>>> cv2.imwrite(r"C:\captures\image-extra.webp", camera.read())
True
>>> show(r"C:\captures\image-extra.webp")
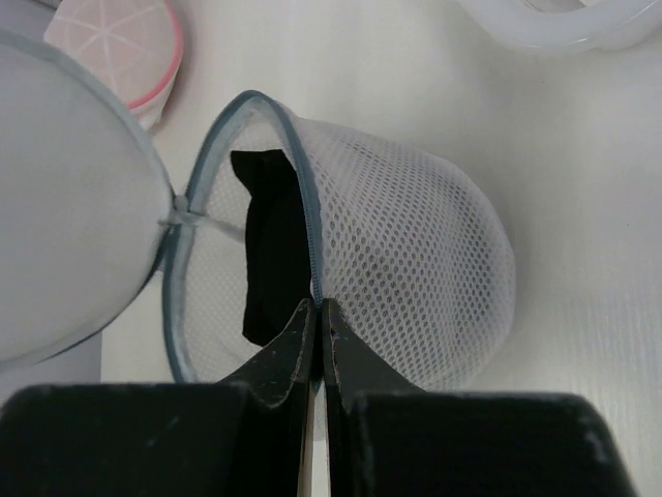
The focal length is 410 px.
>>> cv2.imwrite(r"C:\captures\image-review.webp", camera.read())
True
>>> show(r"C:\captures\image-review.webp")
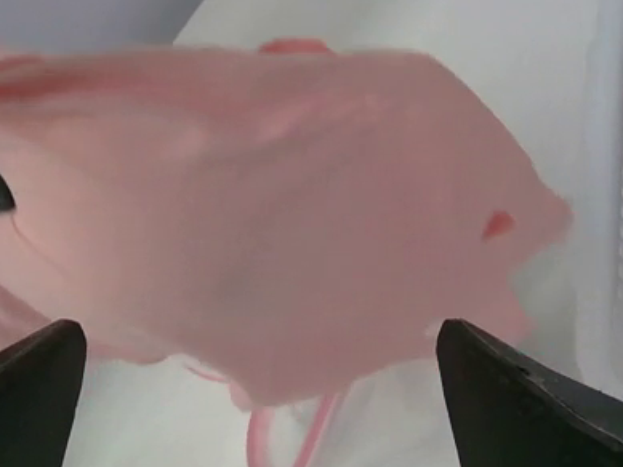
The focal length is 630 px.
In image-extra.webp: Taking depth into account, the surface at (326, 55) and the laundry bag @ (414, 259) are 25 centimetres apart.
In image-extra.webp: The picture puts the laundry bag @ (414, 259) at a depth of 17 centimetres.
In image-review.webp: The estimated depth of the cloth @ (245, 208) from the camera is 19 centimetres.
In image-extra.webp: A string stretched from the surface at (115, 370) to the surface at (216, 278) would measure 45 centimetres.
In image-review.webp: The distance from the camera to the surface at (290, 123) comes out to 18 centimetres.
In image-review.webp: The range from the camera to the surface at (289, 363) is 24 centimetres.
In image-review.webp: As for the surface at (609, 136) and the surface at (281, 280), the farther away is the surface at (609, 136).
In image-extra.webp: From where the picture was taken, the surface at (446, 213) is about 19 centimetres away.
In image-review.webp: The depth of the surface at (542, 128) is 46 centimetres.
